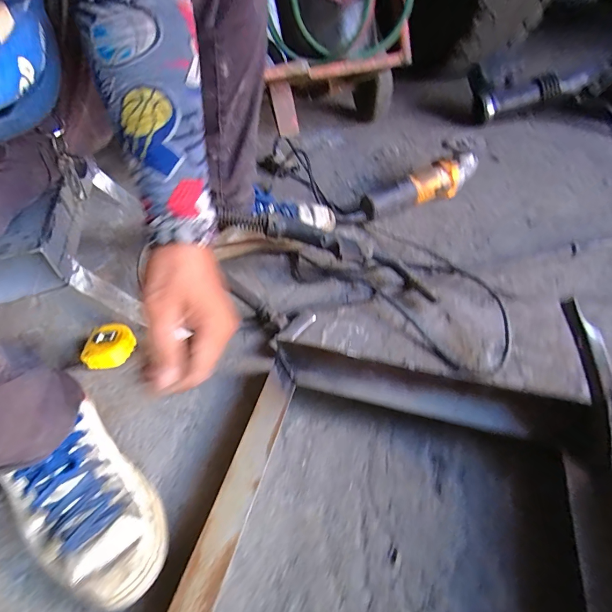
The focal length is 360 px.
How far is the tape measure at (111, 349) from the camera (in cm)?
52.8
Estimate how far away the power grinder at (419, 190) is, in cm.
73.3
